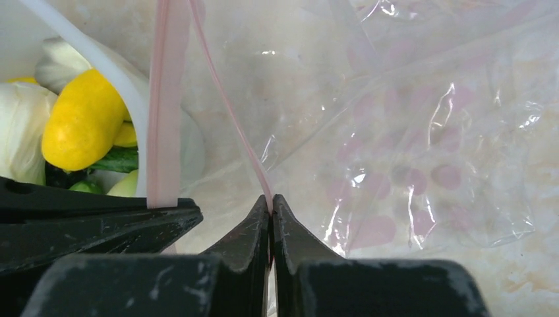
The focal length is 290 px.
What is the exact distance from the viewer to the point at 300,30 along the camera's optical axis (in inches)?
12.41

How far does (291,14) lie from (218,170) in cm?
19.6

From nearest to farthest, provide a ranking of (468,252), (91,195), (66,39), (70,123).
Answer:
(91,195) < (66,39) < (70,123) < (468,252)

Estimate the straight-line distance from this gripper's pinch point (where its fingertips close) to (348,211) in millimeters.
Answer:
186

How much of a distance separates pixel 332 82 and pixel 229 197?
17.7 centimetres

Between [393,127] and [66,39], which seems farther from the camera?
[393,127]

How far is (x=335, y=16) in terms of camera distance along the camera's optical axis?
308 millimetres

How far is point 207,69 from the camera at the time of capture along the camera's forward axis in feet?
1.11

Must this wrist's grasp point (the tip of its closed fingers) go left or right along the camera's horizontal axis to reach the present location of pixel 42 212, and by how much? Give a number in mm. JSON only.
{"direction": "left", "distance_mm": 87}

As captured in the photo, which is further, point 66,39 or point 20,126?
point 20,126

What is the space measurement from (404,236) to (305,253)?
0.27 metres

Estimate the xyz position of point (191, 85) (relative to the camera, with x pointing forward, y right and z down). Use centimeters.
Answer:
(34.2, -10.6, -9.0)

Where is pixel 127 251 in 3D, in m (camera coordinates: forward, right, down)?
(0.134, -0.072, 0.043)

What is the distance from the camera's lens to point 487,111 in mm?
284

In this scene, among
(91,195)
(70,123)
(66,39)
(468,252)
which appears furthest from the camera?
(468,252)

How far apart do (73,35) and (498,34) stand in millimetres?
377

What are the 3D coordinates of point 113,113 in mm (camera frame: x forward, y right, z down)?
(285, -167, -47)

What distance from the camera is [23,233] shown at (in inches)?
3.82

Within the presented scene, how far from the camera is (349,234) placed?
0.31m

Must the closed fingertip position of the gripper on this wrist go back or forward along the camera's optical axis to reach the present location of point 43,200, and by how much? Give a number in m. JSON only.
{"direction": "back", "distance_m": 0.038}

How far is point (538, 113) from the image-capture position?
0.28 metres

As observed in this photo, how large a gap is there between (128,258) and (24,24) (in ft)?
1.23

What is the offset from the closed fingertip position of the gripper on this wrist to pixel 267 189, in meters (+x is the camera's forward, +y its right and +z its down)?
(0.156, -0.009, 0.010)

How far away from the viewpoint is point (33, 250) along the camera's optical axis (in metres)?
0.10

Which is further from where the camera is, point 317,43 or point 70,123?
point 317,43

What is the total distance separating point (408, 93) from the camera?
0.975ft

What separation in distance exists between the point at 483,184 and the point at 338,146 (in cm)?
15.1
